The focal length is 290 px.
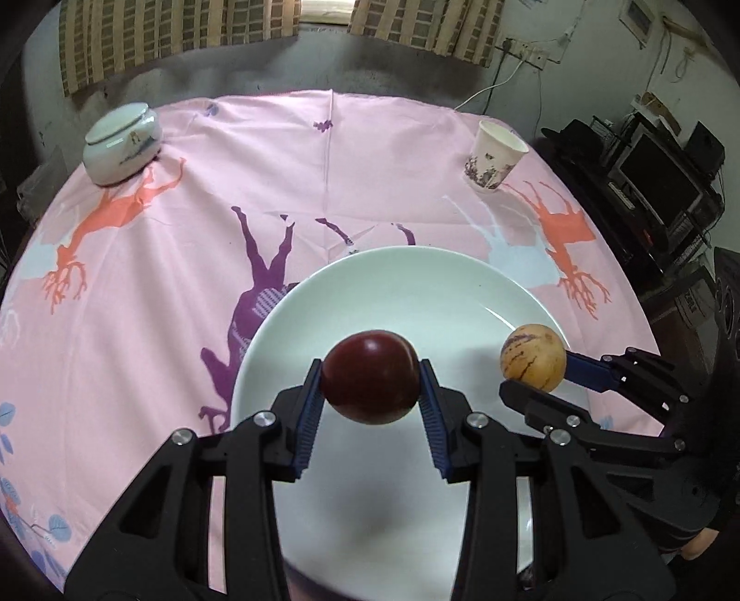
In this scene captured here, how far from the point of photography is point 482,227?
297 mm

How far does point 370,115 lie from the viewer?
40.3 centimetres

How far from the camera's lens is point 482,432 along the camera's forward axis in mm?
70

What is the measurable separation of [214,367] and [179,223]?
16.3 centimetres

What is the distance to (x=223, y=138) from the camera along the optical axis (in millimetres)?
315

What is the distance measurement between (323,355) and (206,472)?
0.122 meters

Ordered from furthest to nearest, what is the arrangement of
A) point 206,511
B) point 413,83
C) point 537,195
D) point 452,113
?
point 413,83 → point 452,113 → point 537,195 → point 206,511

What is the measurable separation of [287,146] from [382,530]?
40.5 cm

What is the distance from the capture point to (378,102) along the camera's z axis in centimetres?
44.1

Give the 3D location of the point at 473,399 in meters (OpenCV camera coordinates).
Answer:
(0.076, 0.077, 0.187)

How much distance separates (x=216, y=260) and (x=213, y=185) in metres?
0.106

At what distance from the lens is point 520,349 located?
0.446ft

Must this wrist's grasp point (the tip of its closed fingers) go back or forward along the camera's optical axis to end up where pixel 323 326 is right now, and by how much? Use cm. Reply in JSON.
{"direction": "forward", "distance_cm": 5.6}

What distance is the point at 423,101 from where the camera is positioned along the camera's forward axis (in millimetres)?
861

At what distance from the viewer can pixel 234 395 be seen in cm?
13.6

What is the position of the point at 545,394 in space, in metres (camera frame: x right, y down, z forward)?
(0.086, 0.050, 0.114)

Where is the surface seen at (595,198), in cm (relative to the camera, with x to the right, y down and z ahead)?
(81.9, -34.5, 74.4)

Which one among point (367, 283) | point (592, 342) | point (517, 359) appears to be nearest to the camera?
point (517, 359)

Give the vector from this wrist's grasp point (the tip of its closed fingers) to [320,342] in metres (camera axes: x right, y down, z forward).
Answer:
(-0.032, -0.003, 0.053)

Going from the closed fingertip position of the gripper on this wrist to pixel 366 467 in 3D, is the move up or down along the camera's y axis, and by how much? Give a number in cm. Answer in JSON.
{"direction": "down", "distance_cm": 7.3}

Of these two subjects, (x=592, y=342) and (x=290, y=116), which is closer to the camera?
(x=592, y=342)

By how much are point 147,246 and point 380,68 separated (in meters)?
0.931

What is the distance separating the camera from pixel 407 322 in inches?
8.25

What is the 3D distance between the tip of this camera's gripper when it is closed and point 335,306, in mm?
71

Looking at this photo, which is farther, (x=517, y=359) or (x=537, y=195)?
(x=537, y=195)

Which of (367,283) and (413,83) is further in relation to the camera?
(413,83)

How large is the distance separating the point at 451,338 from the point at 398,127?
351 mm
